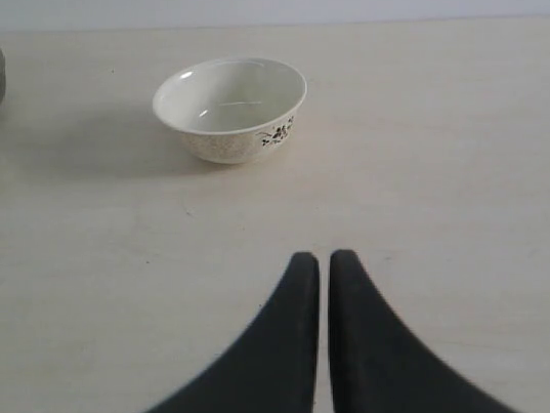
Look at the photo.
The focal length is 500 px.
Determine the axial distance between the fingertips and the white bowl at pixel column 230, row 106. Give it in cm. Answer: Around 35.8 cm to go.
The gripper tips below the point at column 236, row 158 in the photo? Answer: Yes.
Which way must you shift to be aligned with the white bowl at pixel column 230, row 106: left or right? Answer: It's left for the white bowl at pixel column 230, row 106.
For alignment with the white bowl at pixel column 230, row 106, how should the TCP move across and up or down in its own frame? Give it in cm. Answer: It's 8.5 cm left and 5.2 cm down.
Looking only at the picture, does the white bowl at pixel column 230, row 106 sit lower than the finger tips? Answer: No.
